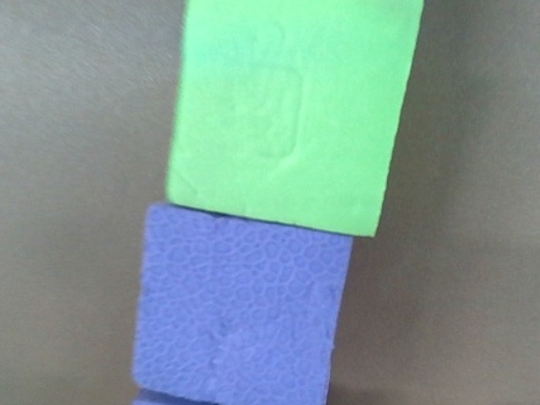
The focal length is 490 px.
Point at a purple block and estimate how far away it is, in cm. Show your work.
Pixel: (240, 300)
Endpoints: (140, 298), (334, 331)
Span in the image = sqrt((334 - 140)^2 + (331 - 298)^2) = 197 px
Physical span ≈ 5.7 cm
Distance from the camera = focal length * physical span / span in the image = 490 * 5.7 / 197 = 14.2 cm
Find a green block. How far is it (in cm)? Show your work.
Pixel: (297, 62)
Endpoints: (180, 88), (399, 113)
Span in the image = sqrt((399 - 180)^2 + (113 - 88)^2) = 220 px
Physical span ≈ 5.7 cm
Distance from the camera = focal length * physical span / span in the image = 490 * 5.7 / 220 = 12.7 cm
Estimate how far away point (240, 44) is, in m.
0.12
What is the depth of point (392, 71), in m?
0.12
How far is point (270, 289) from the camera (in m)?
0.14
